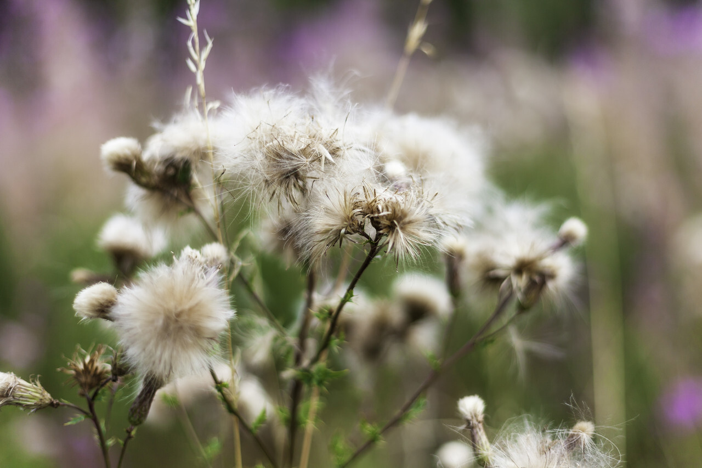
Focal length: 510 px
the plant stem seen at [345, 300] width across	2 mm
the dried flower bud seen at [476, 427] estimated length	19 mm
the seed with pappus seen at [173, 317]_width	30 mm
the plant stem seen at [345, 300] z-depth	129 mm
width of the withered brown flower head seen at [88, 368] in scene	13 mm
